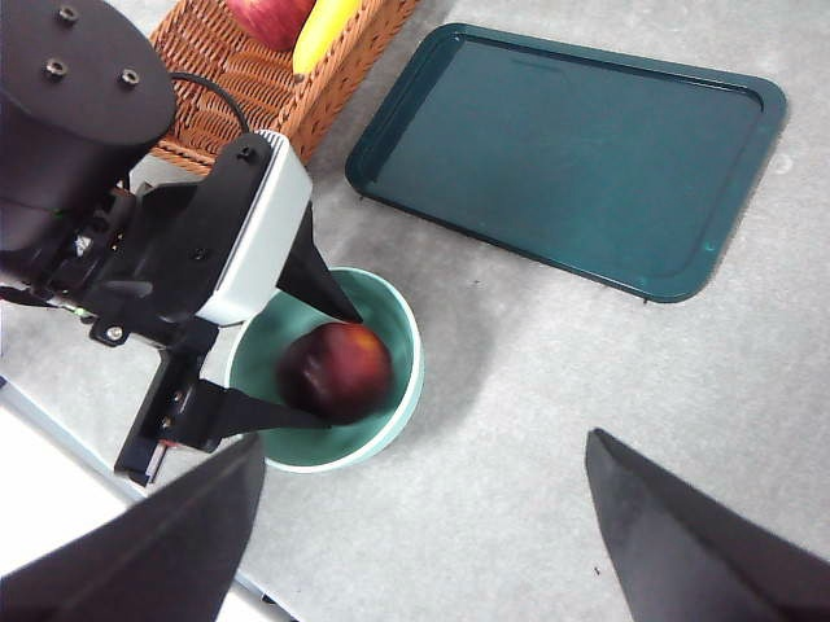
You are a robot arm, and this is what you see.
[request] How far should I advance the hand so its fingertips are level with the dark tray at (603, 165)?
[reply] approximately 11 inches
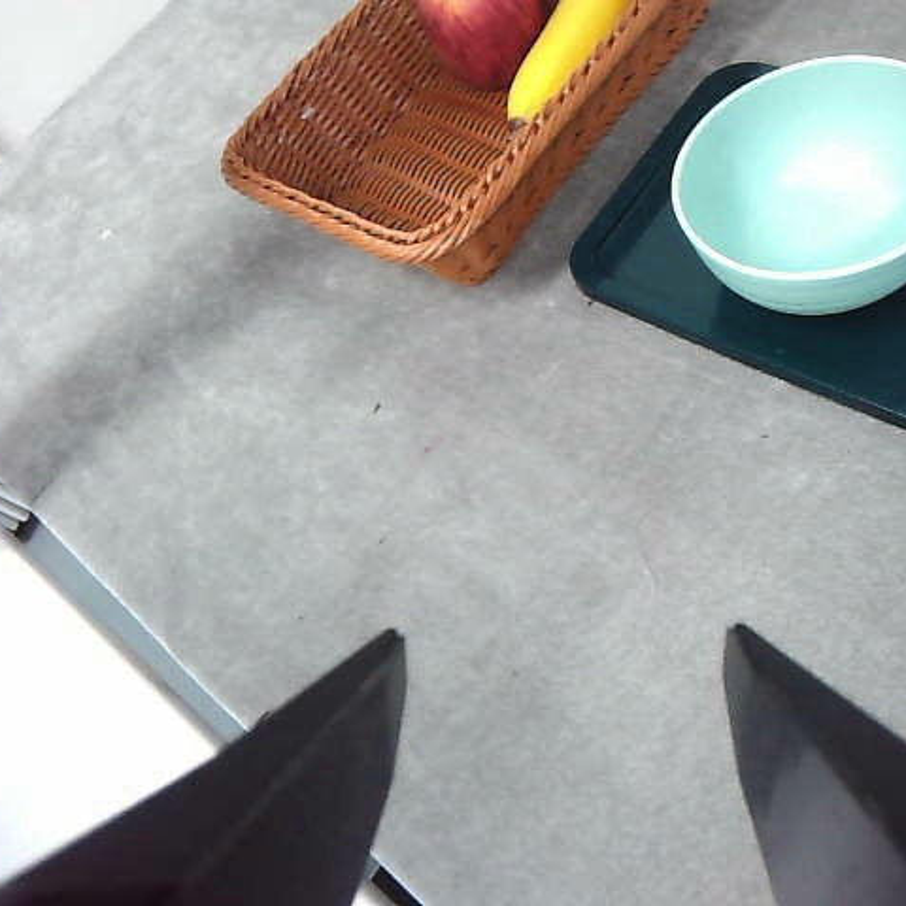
[request] How far should I advance the hand so its fingertips are level with the yellow banana?
[reply] approximately 15 inches
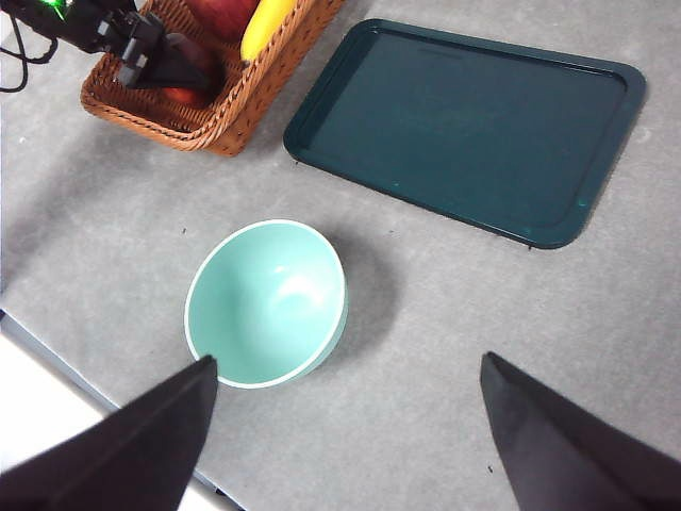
[request] How far should I advance the hand so its fingertips are level with the green bowl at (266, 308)?
[reply] approximately 9 inches
